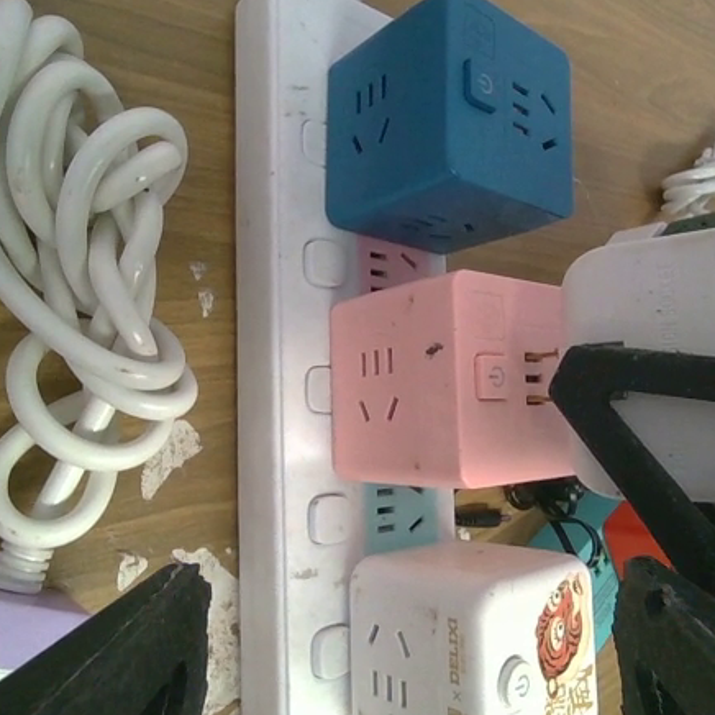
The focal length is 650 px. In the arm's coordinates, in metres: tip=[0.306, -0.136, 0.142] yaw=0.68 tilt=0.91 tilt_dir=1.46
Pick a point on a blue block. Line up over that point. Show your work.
Blue block: at (450, 107)
Spot straight below the gripper: (113, 534)
Offset right in the image ≈ 0.052 m
Offset up in the image ≈ 0.116 m
Image right, in the arm's axes = (cos(yaw), sin(yaw)) = (cos(0.68), sin(0.68)) = (0.778, 0.629)
Image up, in the arm's axes = (-sin(yaw), cos(yaw)) = (-0.629, 0.778)
Move = offset right · image right + offset up · image up = 0.052 · (0.778, 0.629) + 0.116 · (-0.629, 0.778) = (-0.033, 0.123) m
Goal = tip + move = (0.306, -0.136) + (-0.033, 0.123) = (0.273, -0.013) m
Length of the move = √((-0.033)² + 0.123²) = 0.127 m
Lined up before the move (within 0.02 m)? 0.127 ≥ 0.02, so no
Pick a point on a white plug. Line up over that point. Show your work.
White plug: at (471, 633)
Spot straight below the gripper: (113, 534)
Offset right in the image ≈ 0.063 m
Offset up in the image ≈ -0.024 m
Image right, in the arm's axes = (cos(yaw), sin(yaw)) = (cos(0.68), sin(0.68)) = (0.778, 0.629)
Image up, in the arm's axes = (-sin(yaw), cos(yaw)) = (-0.629, 0.778)
Move = offset right · image right + offset up · image up = 0.063 · (0.778, 0.629) + (-0.024) · (-0.629, 0.778) = (0.064, 0.021) m
Goal = tip + move = (0.306, -0.136) + (0.064, 0.021) = (0.370, -0.115) m
Length of the move = √(0.064² + 0.021²) = 0.067 m
Lined up before the move (within 0.02 m)? 0.067 ≥ 0.02, so no
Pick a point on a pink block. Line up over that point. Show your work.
Pink block: at (443, 361)
Spot straight below the gripper: (113, 534)
Offset right in the image ≈ 0.055 m
Offset up in the image ≈ 0.047 m
Image right, in the arm's axes = (cos(yaw), sin(yaw)) = (cos(0.68), sin(0.68)) = (0.778, 0.629)
Image up, in the arm's axes = (-sin(yaw), cos(yaw)) = (-0.629, 0.778)
Move = offset right · image right + offset up · image up = 0.055 · (0.778, 0.629) + 0.047 · (-0.629, 0.778) = (0.013, 0.071) m
Goal = tip + move = (0.306, -0.136) + (0.013, 0.071) = (0.319, -0.065) m
Length of the move = √(0.013² + 0.071²) = 0.072 m
Lined up before the move (within 0.02 m)? 0.072 ≥ 0.02, so no
